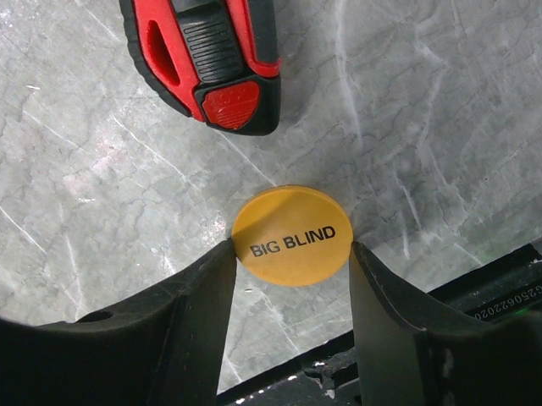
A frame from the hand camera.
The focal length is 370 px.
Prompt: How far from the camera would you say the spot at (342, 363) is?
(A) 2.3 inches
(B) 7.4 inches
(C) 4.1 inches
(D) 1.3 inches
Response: (B)

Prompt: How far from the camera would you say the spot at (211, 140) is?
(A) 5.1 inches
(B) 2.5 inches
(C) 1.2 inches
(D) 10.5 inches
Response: (A)

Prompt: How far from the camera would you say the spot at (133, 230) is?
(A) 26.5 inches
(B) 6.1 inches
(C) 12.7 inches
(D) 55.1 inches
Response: (B)

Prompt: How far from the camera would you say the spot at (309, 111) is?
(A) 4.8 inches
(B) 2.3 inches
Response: (A)

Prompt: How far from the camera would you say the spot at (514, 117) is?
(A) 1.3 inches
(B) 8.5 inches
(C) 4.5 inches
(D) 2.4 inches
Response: (C)

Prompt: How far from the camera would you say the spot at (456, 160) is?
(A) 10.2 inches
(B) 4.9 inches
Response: (B)

